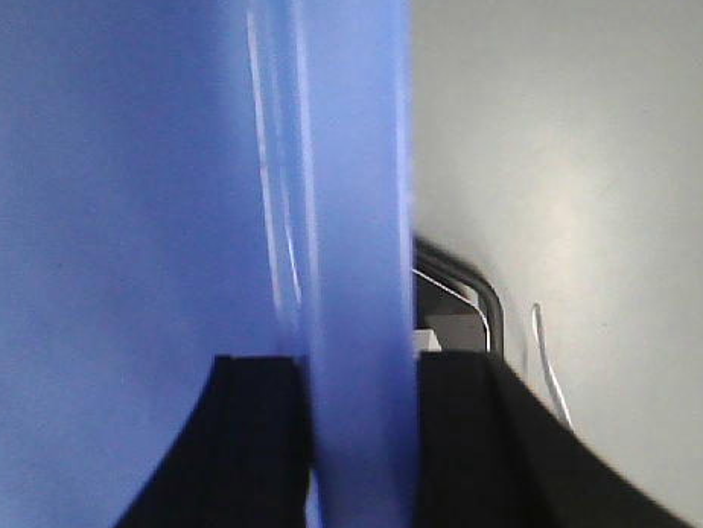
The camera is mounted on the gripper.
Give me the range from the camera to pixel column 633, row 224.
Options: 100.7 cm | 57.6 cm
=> 100.7 cm
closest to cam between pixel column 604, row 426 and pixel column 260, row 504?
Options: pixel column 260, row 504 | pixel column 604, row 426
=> pixel column 260, row 504
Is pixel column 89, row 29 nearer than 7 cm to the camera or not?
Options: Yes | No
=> No
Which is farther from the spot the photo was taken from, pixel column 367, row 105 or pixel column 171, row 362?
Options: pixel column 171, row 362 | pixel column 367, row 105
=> pixel column 171, row 362
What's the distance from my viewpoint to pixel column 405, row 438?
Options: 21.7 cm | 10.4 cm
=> 10.4 cm
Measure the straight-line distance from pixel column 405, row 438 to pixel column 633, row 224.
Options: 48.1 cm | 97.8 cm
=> 97.8 cm
